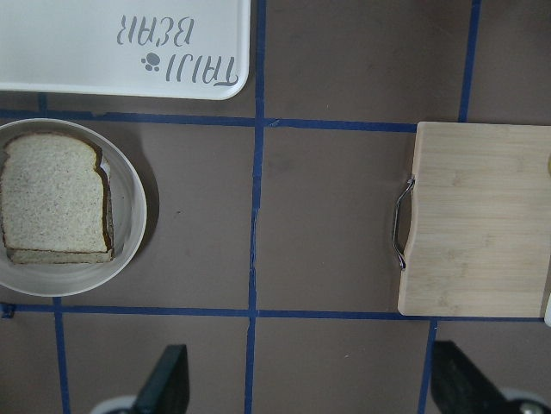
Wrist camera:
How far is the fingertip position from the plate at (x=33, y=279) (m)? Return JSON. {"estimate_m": 0.449}
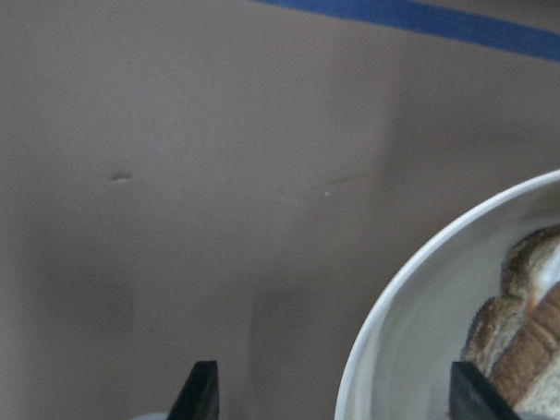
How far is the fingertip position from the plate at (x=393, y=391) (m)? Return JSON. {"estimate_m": 0.038}
